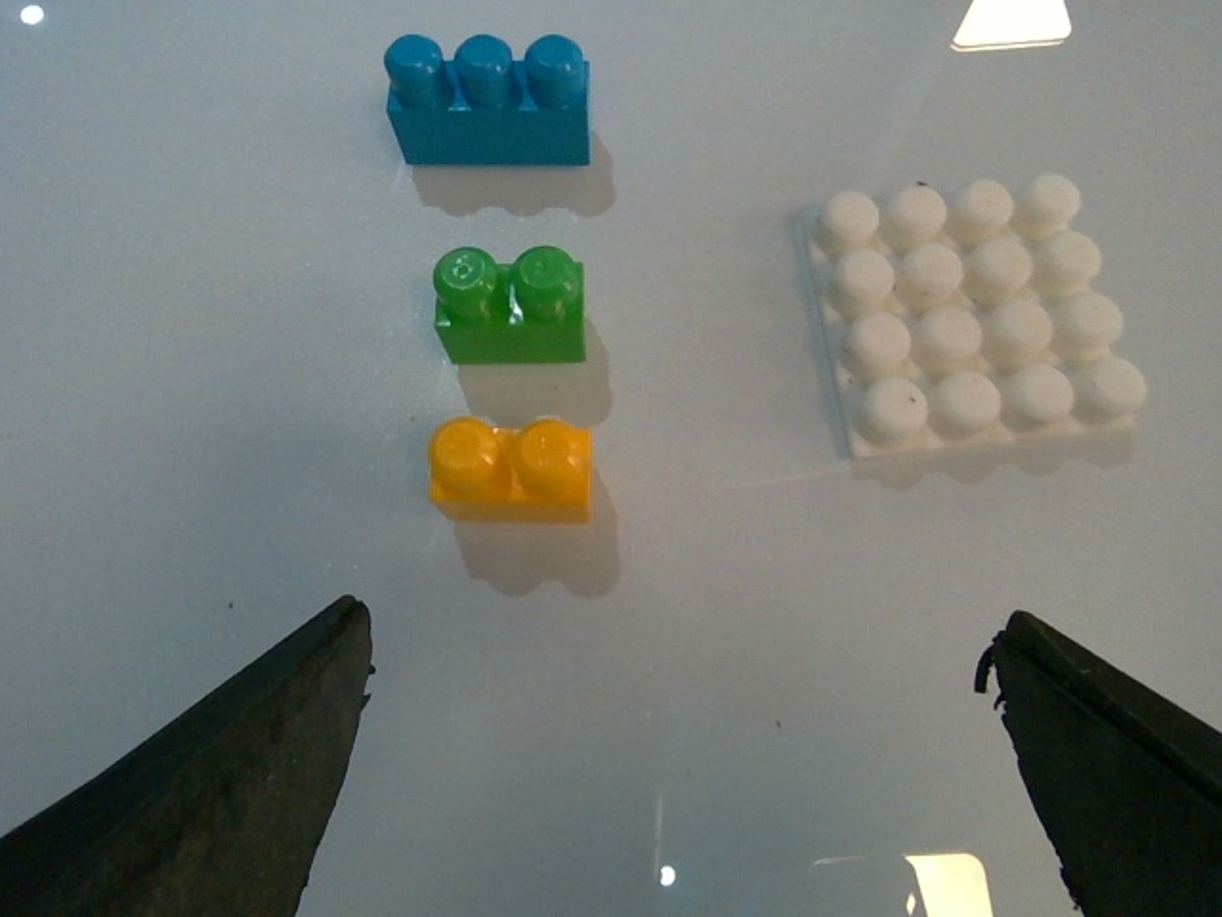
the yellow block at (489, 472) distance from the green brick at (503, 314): 7.3 cm.
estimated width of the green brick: 6.1 cm.
